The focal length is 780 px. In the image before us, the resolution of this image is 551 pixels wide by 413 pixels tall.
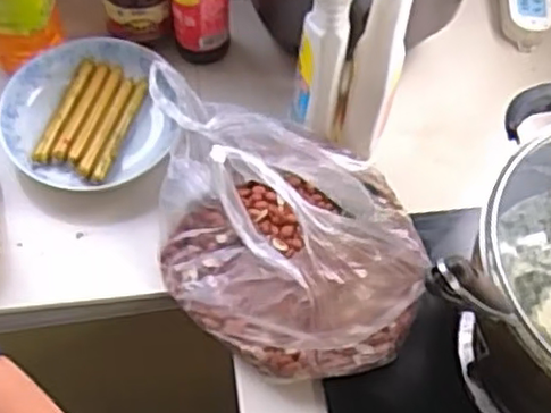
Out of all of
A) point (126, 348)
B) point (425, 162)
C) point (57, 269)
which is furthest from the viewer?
point (126, 348)

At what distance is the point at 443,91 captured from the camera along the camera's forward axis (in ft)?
2.916

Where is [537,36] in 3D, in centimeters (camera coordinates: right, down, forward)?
(30.2, -19.6, 91.0)

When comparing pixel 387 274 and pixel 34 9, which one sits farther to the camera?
pixel 34 9

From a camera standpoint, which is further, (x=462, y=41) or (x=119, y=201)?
(x=462, y=41)

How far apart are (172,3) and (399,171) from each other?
11.83 inches

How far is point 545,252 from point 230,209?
0.888 feet

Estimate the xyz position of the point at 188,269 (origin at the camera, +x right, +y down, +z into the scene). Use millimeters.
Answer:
(-81, 58, 719)

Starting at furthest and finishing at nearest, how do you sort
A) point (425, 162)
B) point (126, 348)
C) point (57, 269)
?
point (126, 348), point (425, 162), point (57, 269)

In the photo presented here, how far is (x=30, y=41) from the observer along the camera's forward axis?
0.815 m

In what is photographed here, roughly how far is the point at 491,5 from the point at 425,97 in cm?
13.9

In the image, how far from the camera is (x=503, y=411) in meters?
0.692

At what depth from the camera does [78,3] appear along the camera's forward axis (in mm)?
944

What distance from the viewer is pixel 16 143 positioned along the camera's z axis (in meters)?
0.795

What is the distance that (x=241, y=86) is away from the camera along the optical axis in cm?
87.7

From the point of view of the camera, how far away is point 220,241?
0.722m

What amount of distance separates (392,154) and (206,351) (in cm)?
34.3

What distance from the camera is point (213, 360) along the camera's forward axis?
0.979 metres

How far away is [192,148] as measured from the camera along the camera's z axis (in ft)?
2.425

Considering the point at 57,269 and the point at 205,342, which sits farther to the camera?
the point at 205,342

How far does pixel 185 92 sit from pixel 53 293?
0.747 feet

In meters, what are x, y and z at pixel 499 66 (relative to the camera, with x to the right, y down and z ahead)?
(0.258, -0.162, 0.909)
